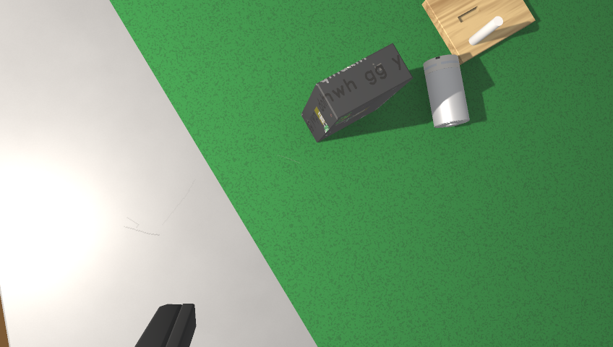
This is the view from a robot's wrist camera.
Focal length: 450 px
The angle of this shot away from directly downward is 9°.
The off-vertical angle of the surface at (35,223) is 90°.
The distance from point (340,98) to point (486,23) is 17.5cm.
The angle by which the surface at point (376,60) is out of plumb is 90°.
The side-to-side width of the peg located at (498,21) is 0.7cm.
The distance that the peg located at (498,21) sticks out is 3.7cm.
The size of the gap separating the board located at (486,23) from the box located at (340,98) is 7.8cm.
